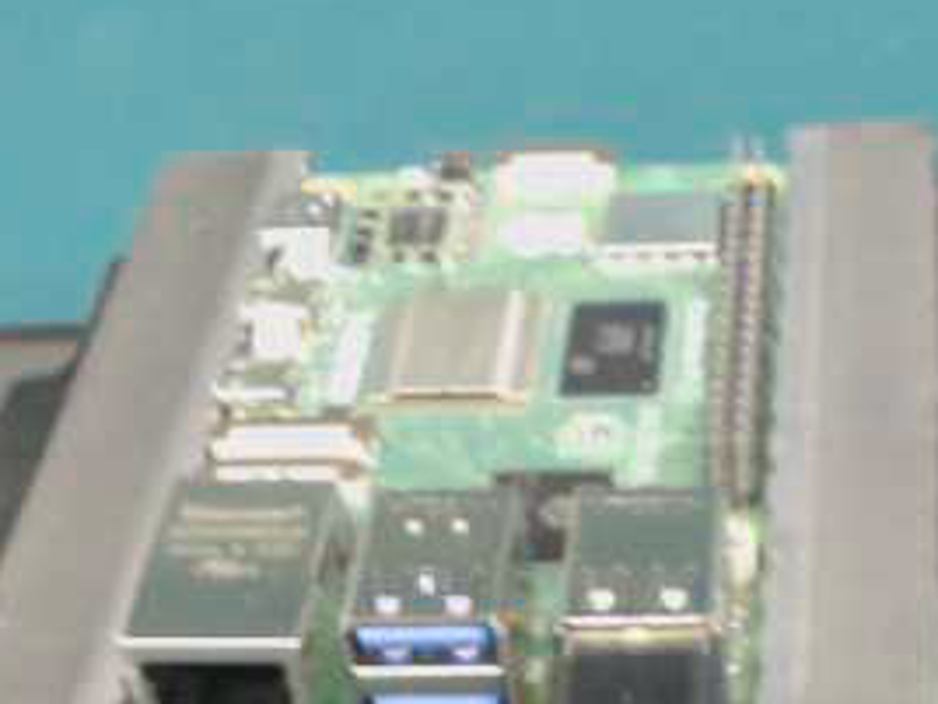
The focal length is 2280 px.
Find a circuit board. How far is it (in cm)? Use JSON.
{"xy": [351, 558], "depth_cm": 20.4}
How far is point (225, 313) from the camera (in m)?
0.242
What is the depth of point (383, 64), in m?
0.390
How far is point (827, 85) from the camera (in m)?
0.370
